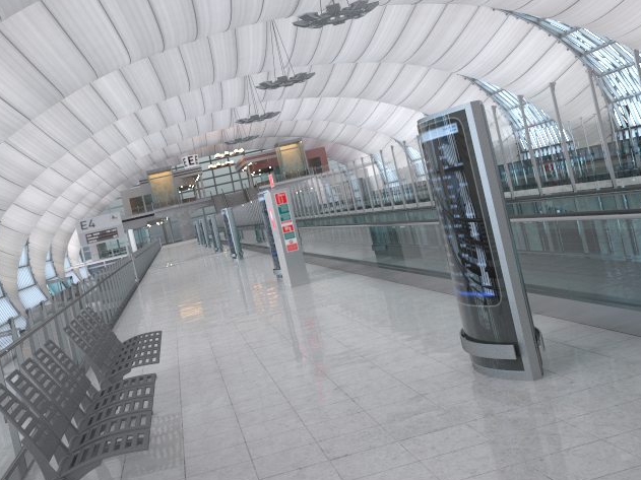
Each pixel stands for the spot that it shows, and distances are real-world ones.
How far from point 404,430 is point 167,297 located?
53.5 feet

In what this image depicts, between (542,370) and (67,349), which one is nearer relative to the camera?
(542,370)

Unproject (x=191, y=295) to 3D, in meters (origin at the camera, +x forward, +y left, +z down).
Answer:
(20.16, 2.88, 1.24)

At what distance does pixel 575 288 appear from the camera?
766 cm

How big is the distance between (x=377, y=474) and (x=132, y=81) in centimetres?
5876

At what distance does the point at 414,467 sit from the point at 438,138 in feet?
7.91

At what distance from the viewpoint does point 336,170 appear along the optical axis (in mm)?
24393

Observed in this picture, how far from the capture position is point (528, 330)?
5.96 metres

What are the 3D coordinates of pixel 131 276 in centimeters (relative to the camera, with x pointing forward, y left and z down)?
(2893, 606, 117)

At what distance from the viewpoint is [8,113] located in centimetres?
4428

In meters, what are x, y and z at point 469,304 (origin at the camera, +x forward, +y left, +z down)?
(6.37, -1.05, 0.46)

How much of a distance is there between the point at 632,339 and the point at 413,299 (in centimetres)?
481

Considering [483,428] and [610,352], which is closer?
[483,428]

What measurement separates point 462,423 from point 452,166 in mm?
1762

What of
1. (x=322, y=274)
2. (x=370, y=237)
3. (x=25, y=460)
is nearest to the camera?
(x=25, y=460)

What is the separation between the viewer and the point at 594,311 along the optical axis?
7.16 m

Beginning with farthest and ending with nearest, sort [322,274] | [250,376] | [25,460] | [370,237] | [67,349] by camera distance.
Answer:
[322,274] → [370,237] → [67,349] → [250,376] → [25,460]

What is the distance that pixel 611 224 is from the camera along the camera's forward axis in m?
6.77

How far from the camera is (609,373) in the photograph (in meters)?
5.72

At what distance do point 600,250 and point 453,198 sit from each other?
1543mm

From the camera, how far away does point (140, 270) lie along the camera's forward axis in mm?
36603

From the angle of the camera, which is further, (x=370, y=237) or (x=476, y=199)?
(x=370, y=237)

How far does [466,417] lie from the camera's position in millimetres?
5469
